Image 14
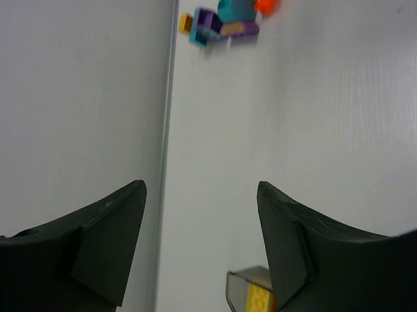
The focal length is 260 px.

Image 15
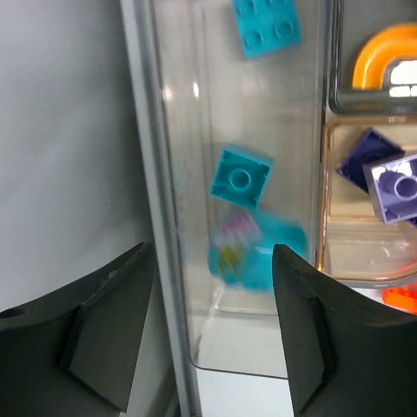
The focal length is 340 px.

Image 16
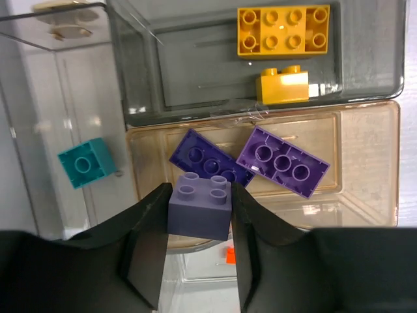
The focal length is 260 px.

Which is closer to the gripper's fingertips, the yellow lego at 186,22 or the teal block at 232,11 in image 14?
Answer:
The teal block
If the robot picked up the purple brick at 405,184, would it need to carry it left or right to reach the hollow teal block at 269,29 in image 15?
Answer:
Left
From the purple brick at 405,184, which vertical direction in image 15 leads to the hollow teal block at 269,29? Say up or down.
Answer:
Up
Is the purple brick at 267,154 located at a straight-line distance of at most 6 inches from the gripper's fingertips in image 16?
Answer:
Yes
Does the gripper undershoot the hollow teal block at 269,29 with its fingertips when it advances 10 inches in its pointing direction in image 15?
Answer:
No
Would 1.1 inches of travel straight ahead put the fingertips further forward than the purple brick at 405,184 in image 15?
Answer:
No
